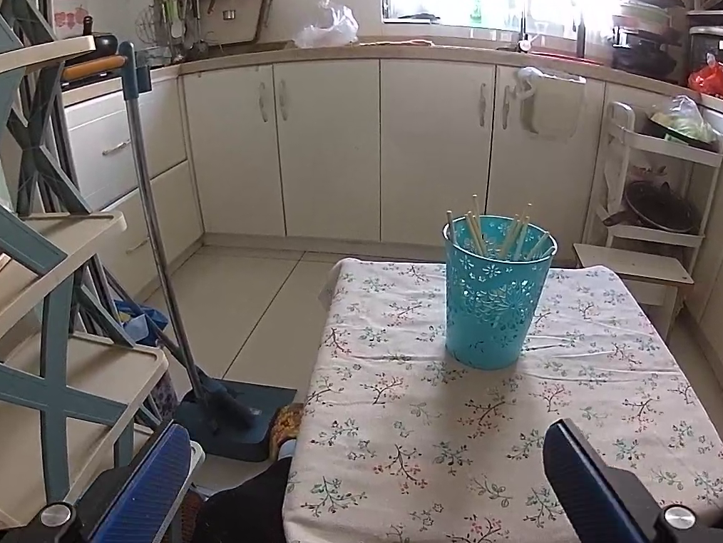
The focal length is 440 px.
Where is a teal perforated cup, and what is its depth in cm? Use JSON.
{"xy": [496, 300], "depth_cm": 47.2}
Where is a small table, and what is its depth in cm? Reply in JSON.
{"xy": [480, 457], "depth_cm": 41.9}
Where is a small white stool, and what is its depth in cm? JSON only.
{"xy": [639, 271], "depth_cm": 107.9}
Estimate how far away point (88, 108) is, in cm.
98.7
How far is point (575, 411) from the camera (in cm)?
46.4
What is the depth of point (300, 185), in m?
1.574
